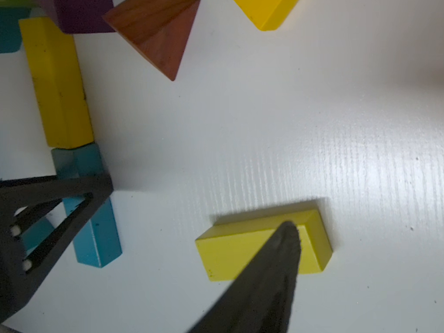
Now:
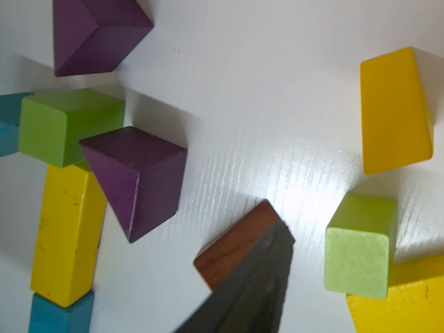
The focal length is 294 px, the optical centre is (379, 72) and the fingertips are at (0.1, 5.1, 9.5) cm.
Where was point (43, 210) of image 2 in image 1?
[31, 71]
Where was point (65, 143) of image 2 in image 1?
out of view
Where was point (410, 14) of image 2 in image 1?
out of view
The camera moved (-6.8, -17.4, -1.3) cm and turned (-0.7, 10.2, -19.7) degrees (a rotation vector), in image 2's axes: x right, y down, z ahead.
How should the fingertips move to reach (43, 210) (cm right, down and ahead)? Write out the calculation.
Match in image 1: (31, 71)
Lens distortion: small
Corrected for the turn = (31, 71) rotated by (0.7, -10.2, 19.7) degrees = (-101, -95)
Disparity in y = -95 - 210 = -305 px
Pixels from centre = -95 - 72 = -167 px
Depth = (focal length * move down - pixels from centre * move ahead) / disparity = (294 * (-17.4) - (-167) * (-1.3)) / (-305) = (-5115.6 - 217.1) / (-305) = -5332.7 / (-305) = 17.5 cm
Right of the camera ~ -20.1 cm
Down from the camera ~ 7.6 cm
From the fingertips = (right, down, depth) - fingertips = (-20.1, 7.6, 17.5) - (0.1, 5.1, 9.5) = (-20.2, 2.5, 8.0) cm
Between the fingers? no
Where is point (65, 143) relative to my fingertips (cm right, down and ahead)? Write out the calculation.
Match in image 1: out of view, so can't triangulate
Depth by eye ~ 15.5 cm
Right of the camera ~ -16.7 cm
Down from the camera ~ 3.5 cm
From the fingertips = (right, down, depth) - fingertips = (-16.7, 3.5, 15.5) - (0.1, 5.1, 9.5) = (-16.8, -1.6, 6.0) cm
Between the fingers? no
